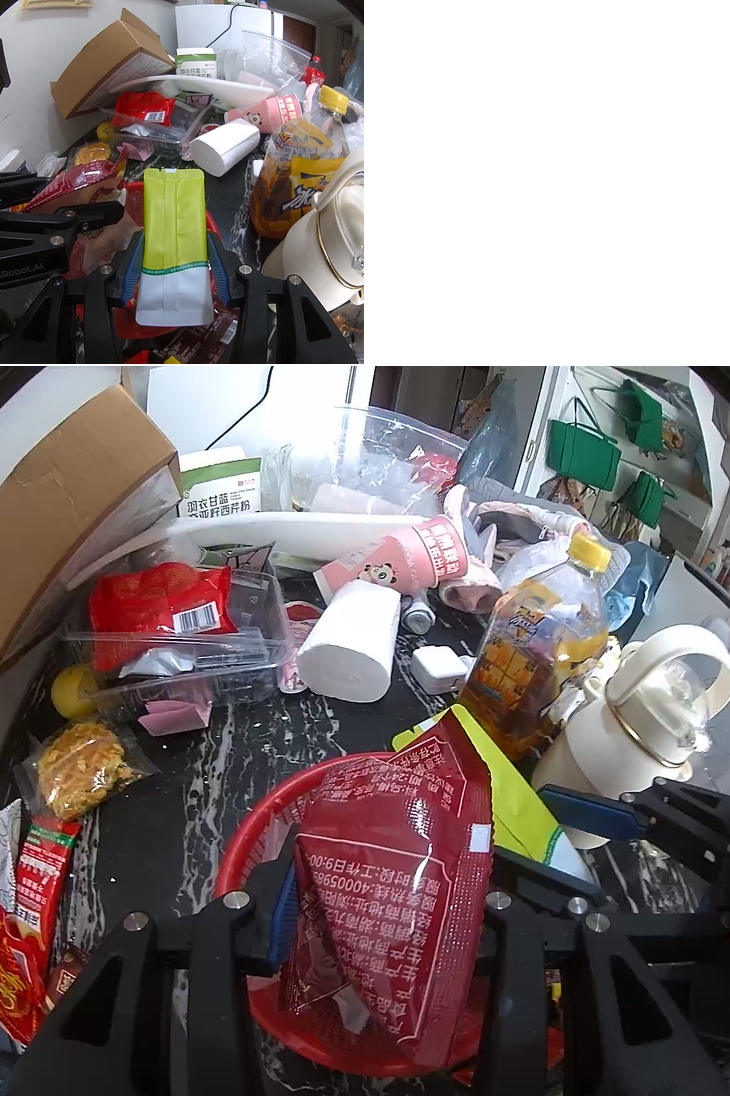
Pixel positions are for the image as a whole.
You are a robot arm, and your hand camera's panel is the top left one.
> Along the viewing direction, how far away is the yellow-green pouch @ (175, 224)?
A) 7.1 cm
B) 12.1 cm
B
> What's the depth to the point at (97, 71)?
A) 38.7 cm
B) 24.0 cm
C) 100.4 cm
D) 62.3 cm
B
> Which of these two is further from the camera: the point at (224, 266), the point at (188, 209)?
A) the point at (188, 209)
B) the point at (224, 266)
A
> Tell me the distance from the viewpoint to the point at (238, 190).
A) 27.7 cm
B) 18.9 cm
A
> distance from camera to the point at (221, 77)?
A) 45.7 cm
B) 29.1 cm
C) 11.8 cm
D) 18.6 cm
A
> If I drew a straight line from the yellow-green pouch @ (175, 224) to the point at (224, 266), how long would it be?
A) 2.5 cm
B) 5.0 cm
B
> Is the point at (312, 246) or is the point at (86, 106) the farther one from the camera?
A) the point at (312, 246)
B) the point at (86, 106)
B
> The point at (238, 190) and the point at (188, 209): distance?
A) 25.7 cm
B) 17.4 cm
B
